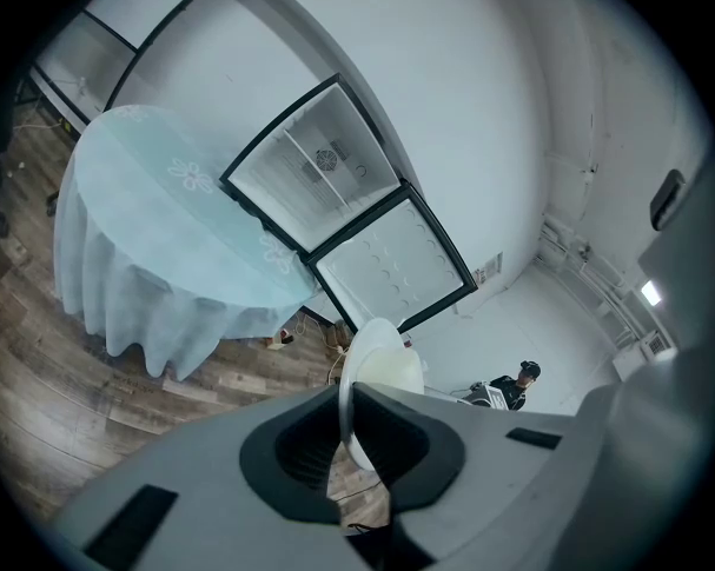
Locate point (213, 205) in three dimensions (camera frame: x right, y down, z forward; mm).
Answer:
(-370, -212, 362)

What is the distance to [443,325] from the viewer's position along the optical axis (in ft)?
7.720

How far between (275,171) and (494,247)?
6.429 ft

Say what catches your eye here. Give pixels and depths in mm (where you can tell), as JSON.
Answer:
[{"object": "fridge", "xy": [349, 213], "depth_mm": 608}, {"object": "person", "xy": [510, 385]}]

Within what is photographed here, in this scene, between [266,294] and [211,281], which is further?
[266,294]

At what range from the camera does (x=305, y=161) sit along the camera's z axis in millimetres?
583

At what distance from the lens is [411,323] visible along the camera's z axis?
22.22 inches

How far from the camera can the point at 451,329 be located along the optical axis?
230.5cm

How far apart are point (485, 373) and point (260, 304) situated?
2.467m

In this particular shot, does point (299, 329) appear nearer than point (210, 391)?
No

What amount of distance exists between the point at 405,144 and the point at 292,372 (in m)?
1.622

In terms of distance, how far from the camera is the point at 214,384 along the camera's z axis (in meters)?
0.653

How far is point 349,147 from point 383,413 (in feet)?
2.577

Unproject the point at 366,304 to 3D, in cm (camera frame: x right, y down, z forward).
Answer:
(3.2, 6.3, 59.3)

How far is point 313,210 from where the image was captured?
0.716 meters

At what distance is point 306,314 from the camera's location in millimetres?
1712

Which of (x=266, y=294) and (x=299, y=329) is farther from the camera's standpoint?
(x=299, y=329)

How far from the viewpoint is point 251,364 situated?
916 millimetres
